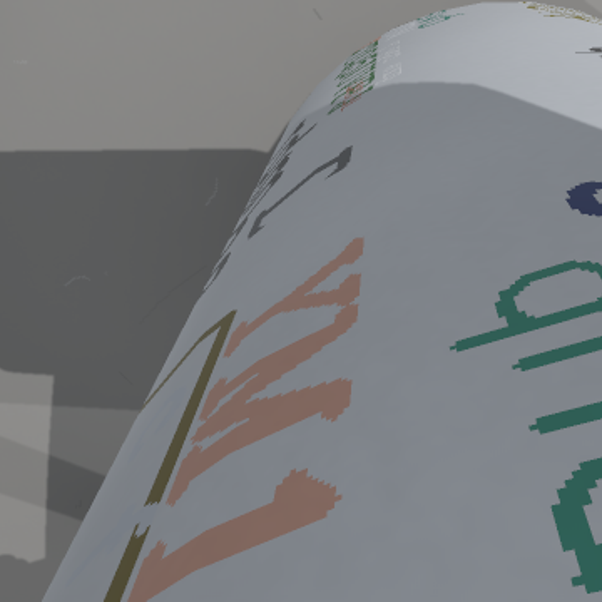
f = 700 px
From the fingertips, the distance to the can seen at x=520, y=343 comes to 13.6cm.
